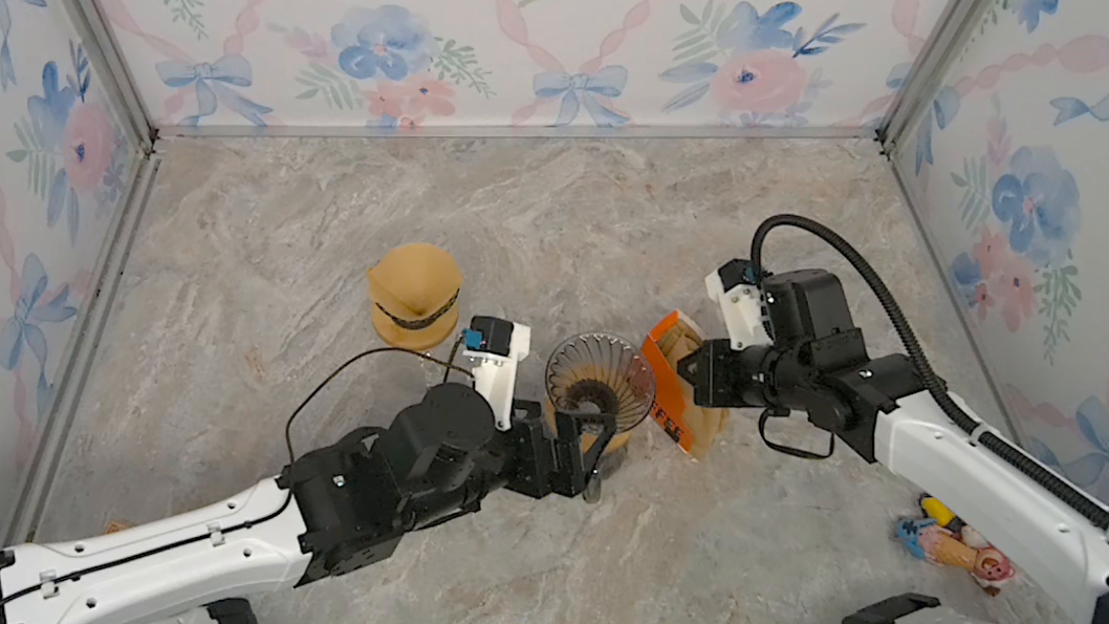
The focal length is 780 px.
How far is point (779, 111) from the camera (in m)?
1.274
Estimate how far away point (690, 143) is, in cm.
124.3
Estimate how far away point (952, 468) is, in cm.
53.8
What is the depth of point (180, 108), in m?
1.255
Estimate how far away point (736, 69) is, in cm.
120.8
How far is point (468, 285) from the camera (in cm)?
106.6
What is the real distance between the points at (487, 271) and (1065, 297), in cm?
69.5
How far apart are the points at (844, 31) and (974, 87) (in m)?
0.190
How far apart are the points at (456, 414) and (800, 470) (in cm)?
53.9
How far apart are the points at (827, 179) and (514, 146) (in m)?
0.482
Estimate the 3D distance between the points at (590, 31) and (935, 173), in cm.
57.2
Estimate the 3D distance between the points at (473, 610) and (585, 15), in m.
0.781
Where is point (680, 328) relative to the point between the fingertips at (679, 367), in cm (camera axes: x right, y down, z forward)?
1.1, -3.8, 3.7
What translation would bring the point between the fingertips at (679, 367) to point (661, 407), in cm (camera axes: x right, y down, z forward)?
-0.9, 5.5, 4.3
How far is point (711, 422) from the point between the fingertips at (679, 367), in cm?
7.7
